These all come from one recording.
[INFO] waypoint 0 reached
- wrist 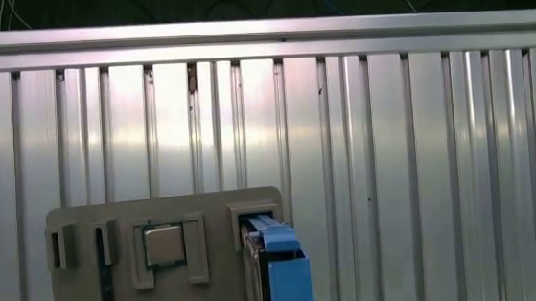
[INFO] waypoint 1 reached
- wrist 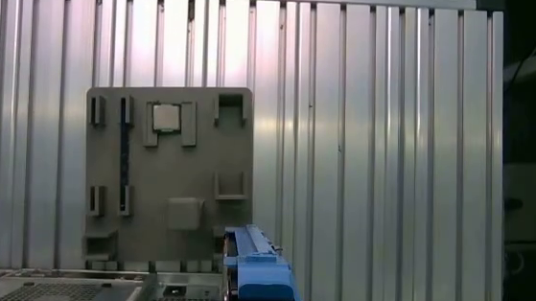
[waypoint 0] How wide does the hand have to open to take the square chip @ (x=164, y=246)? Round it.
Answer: Looks like 3 cm.
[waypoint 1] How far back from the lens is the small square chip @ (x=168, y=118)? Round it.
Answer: About 47 cm from the camera.
